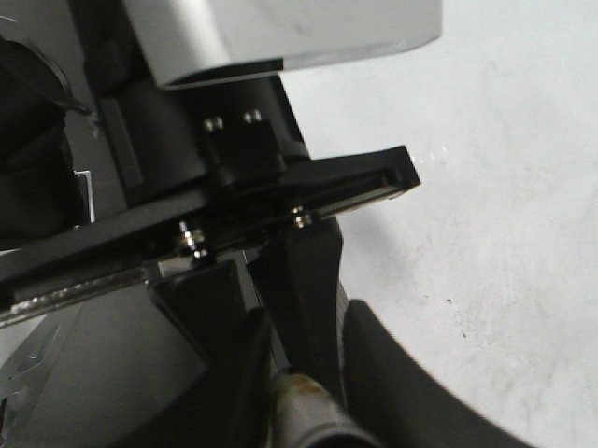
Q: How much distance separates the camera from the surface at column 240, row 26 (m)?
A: 0.083 metres
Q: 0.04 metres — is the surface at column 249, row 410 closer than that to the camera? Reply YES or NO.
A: NO
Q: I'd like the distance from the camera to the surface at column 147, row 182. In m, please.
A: 0.129 metres
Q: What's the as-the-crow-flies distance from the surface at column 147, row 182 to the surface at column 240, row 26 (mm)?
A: 61 millimetres
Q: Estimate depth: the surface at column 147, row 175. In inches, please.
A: 5.1 inches
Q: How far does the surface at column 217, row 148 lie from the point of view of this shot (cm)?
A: 12.1 centimetres
